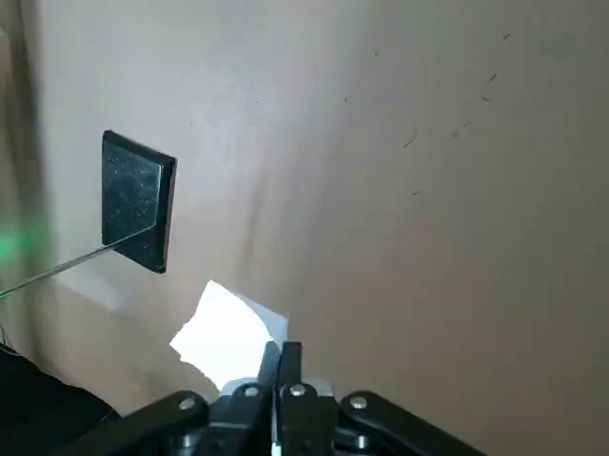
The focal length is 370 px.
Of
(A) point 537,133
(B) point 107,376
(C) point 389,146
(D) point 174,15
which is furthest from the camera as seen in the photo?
(B) point 107,376

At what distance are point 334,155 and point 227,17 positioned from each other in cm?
20.8

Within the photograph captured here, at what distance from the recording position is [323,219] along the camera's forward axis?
1.569ft

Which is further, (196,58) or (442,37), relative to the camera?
(196,58)

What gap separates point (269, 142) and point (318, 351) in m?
0.32

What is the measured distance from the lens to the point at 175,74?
1.611 feet

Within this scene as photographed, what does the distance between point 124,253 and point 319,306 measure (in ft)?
1.17

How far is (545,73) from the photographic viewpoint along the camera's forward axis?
1.106 ft

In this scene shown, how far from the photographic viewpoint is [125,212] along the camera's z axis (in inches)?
23.41

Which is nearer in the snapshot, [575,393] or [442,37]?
[442,37]

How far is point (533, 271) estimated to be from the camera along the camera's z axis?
399 mm

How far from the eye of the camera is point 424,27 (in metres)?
0.36

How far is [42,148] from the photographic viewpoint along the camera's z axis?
0.65 metres

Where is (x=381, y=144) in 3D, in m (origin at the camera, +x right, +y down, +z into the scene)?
(0.085, -0.096, 0.417)

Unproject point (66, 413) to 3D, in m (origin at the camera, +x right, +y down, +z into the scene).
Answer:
(-0.576, 0.444, 0.879)

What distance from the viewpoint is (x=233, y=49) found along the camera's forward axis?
1.467 ft

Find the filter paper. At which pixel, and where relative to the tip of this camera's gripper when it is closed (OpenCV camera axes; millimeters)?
(228, 332), offset (-28, -6, 20)

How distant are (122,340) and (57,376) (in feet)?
1.09
